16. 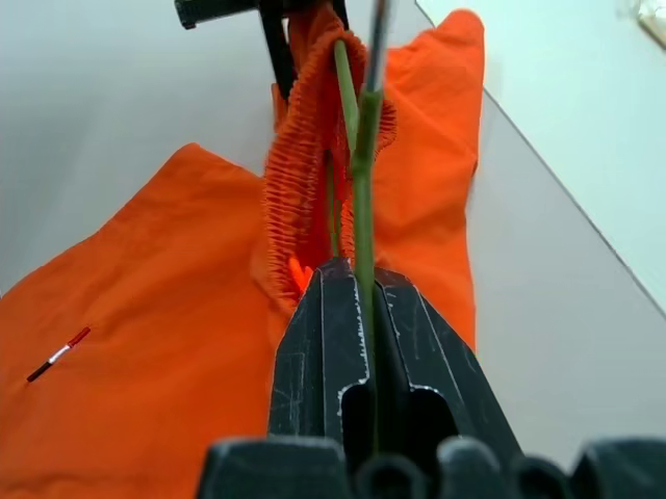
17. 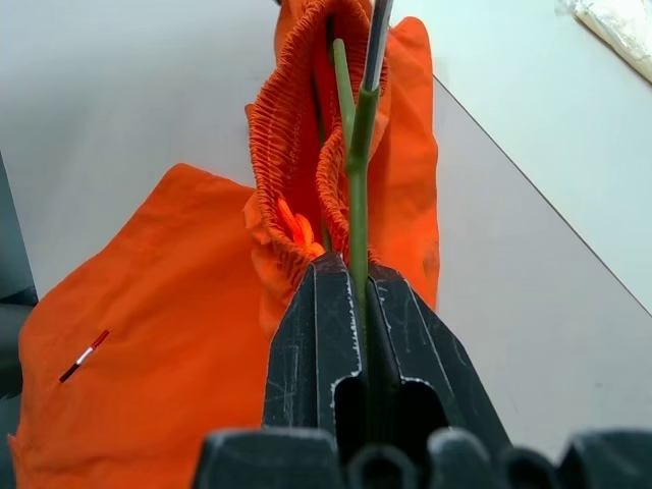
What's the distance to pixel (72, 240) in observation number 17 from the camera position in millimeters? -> 289mm
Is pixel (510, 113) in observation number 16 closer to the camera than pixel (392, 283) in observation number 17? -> no
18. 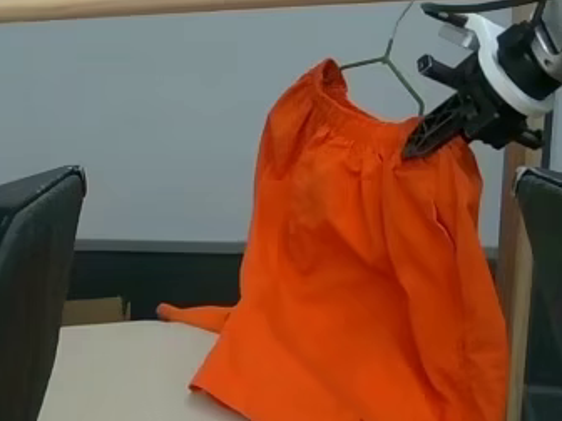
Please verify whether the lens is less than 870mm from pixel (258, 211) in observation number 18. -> yes
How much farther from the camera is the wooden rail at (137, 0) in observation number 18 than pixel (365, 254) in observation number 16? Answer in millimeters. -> 488mm
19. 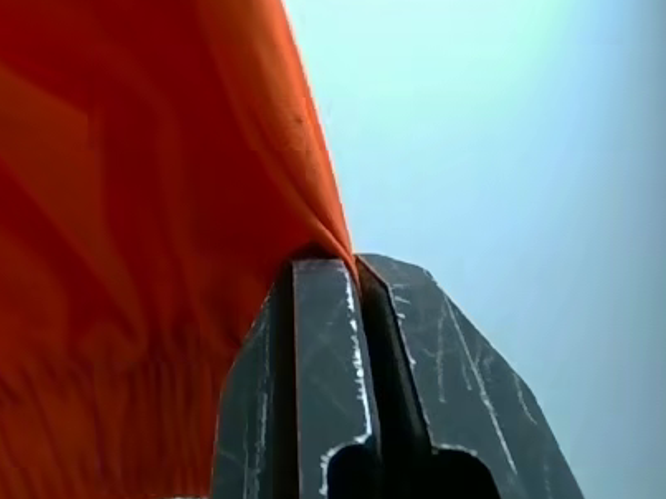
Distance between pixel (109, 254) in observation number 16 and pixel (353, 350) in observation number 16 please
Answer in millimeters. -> 220mm
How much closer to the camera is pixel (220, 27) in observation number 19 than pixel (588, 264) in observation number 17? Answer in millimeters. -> 230mm
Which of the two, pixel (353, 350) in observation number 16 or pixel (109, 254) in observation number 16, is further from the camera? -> pixel (109, 254) in observation number 16
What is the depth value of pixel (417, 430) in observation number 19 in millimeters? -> 63mm
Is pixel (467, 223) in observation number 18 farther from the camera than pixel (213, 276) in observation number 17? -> yes
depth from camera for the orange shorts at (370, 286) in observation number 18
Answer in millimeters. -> 597mm
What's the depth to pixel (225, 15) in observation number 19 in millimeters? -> 79mm
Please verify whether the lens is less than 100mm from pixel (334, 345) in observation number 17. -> yes
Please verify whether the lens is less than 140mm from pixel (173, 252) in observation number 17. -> no
